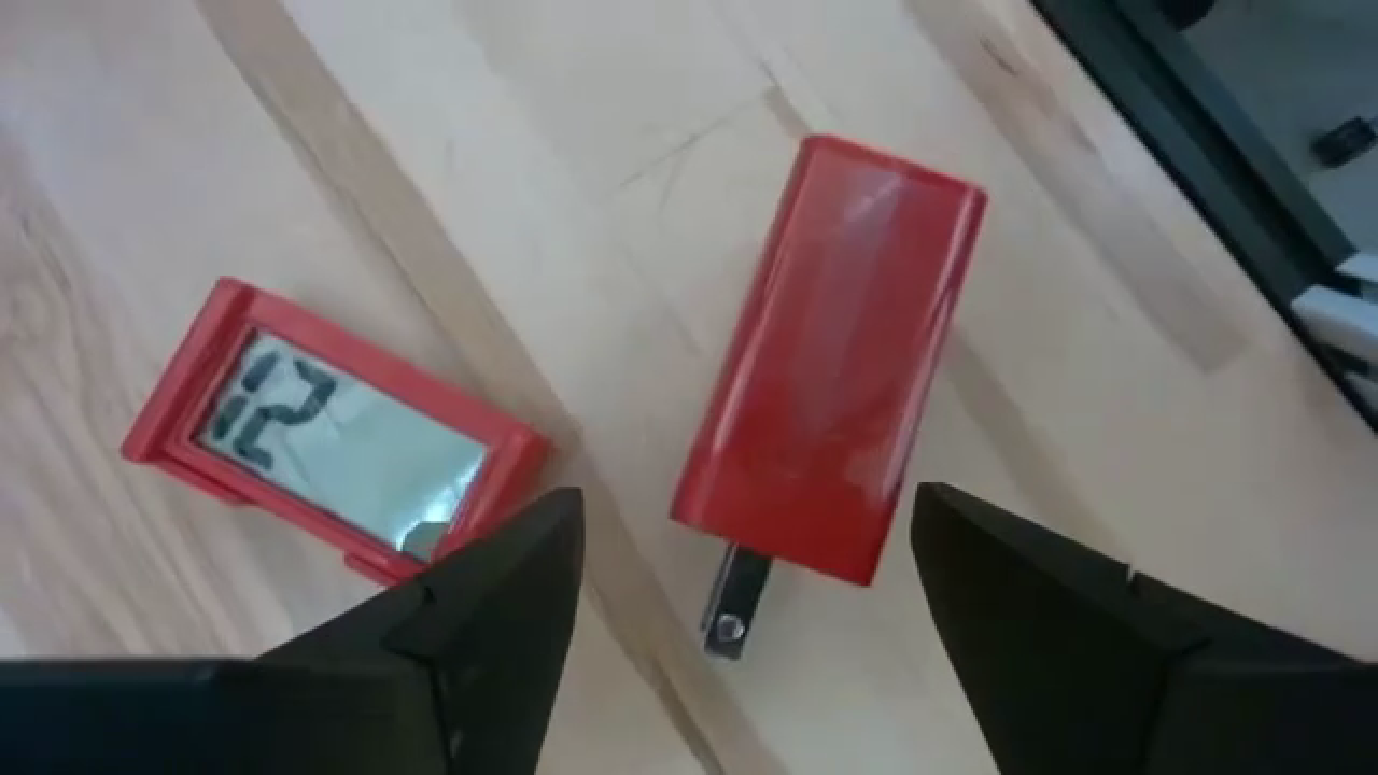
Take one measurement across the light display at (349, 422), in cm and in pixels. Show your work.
Real size ~ 3.2 cm
Opposite edges: (299, 523), (385, 352)
Size in pixels = sqrt((385 - 299)**2 + (523 - 352)**2) = 191 px
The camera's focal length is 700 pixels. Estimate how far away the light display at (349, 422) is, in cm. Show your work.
Distance from the camera = focal length * real size / size in pixels = 700 * 3.2 / 191 = 11.7 cm
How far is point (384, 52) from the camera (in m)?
0.141
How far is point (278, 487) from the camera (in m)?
0.119
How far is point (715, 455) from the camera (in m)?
0.080
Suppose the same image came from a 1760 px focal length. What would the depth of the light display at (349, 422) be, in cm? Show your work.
Distance from the camera = focal length * real size / size in pixels = 1760 * 3.2 / 191 = 29.5 cm
